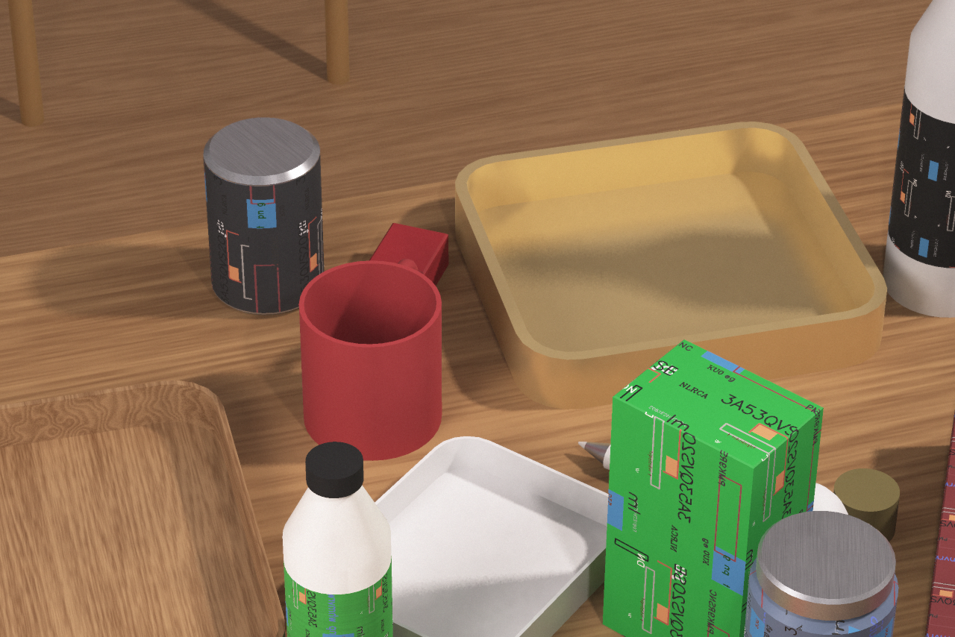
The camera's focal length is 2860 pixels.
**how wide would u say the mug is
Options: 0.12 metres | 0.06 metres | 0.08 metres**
0.08 metres

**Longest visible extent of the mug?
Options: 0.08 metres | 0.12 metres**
0.12 metres

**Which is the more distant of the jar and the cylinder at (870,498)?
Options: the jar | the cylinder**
the cylinder

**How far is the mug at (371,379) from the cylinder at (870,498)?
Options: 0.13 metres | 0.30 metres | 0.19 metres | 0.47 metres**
0.30 metres

